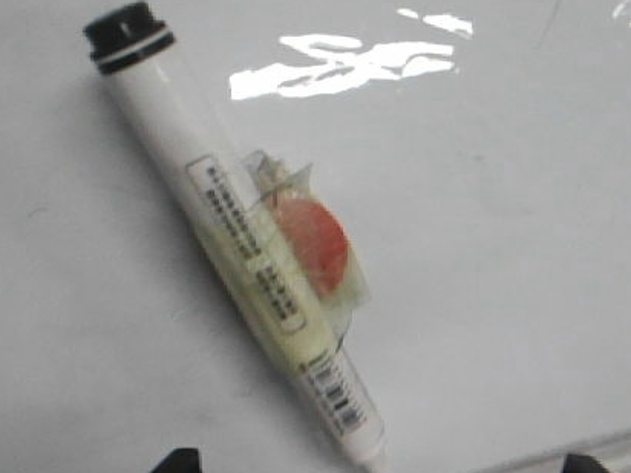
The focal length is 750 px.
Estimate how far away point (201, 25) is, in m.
0.159
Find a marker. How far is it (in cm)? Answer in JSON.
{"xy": [138, 57], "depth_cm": 12.9}
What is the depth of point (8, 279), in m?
0.169
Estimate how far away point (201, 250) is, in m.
0.177
